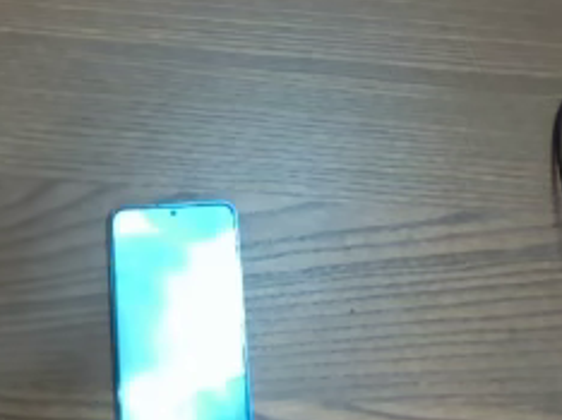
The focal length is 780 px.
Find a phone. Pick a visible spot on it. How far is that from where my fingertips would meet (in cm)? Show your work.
Where the fingertips would meet: at (230, 400), depth ≈ 9.5 cm
Phone: at (174, 241), depth ≈ 46.4 cm
Ahead = object depth - fingertip depth = 46.4 - 9.5 = 36.9 cm
Right of the fingertips ≈ -3.7 cm
Down from the fingertips ≈ 3.6 cm
Distance = sqrt(ahead^2 + right^2 + down^2) = sqrt(36.9^2 + (-3.7)^2 + 3.6^2) = 37.3 cm
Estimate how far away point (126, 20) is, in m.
0.499
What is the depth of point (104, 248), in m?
0.465
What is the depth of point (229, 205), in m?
0.476
